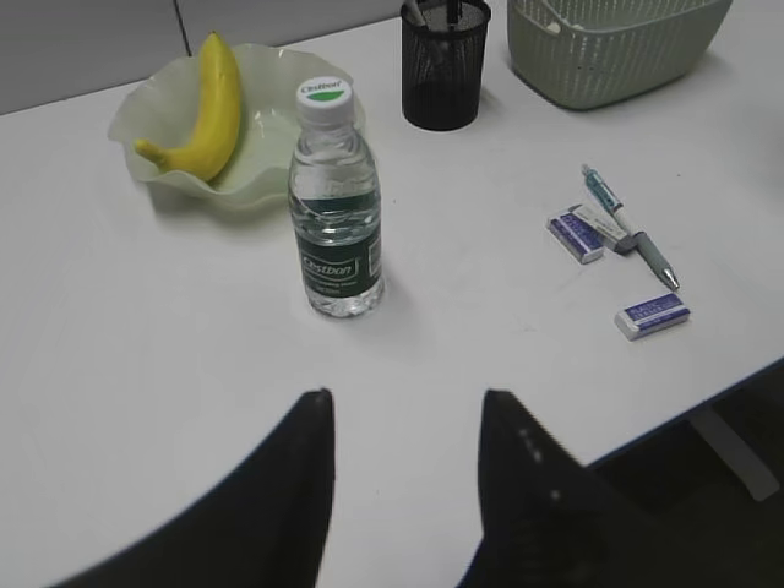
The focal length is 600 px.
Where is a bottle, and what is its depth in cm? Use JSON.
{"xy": [333, 202], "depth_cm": 35.8}
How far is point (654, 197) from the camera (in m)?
0.518
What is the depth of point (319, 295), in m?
0.422
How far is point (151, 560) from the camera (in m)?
0.065
